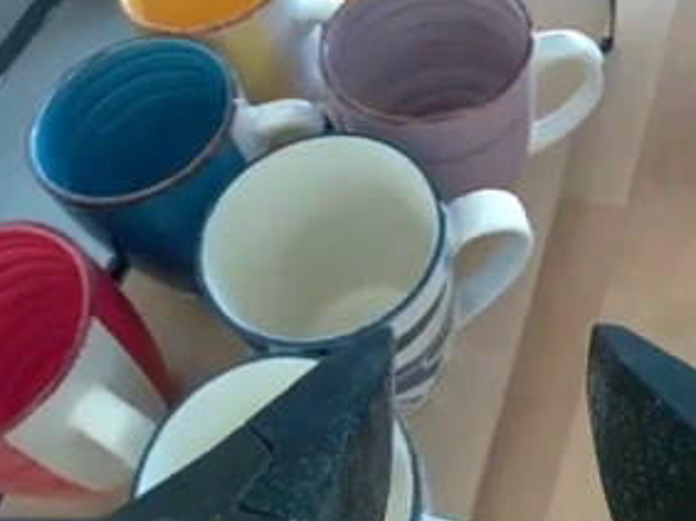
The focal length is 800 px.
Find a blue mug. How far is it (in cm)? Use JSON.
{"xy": [146, 134], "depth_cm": 35.9}
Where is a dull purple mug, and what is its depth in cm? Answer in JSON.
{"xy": [438, 55], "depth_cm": 34.7}
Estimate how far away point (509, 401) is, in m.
0.386
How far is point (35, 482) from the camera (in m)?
0.278
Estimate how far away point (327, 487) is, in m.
0.063
